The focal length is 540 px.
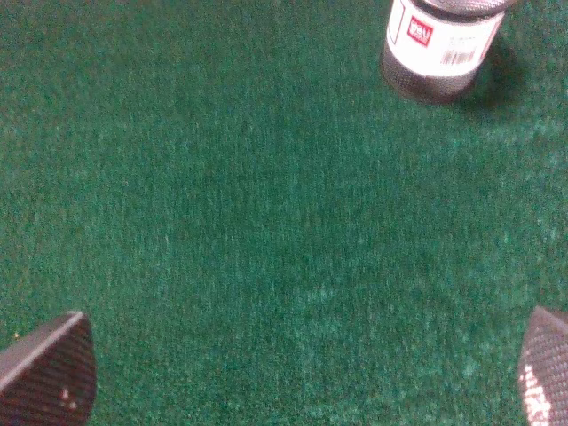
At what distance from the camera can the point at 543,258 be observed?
383 mm

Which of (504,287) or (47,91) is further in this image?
(47,91)

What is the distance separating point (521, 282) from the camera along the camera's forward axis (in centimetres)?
37.4

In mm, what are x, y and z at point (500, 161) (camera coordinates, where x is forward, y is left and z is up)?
(420, -168, 37)

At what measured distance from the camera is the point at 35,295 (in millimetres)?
363

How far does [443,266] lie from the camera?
37.9 centimetres

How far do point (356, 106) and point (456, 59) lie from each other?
0.271 feet

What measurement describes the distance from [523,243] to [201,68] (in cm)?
28.7

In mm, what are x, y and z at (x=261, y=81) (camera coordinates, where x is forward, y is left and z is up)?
(450, 18, 107)

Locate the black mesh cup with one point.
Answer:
[441, 45]

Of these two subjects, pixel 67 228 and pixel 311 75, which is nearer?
pixel 67 228

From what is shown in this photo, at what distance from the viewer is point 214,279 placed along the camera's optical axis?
369 mm

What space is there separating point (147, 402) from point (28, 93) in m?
0.269

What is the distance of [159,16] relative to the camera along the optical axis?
1.584 feet

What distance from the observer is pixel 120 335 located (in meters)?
0.351

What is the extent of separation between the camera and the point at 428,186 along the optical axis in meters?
0.409

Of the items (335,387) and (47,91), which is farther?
(47,91)

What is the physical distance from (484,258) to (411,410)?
0.119 m
